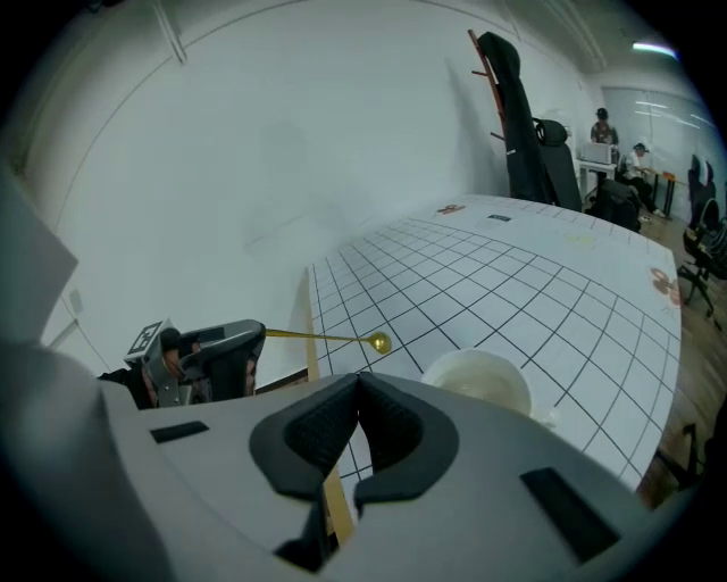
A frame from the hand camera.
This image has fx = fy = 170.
pixel of the white cup = column 476, row 379
the point at column 319, row 255 depth value = 81.4 cm
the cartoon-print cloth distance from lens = not in frame
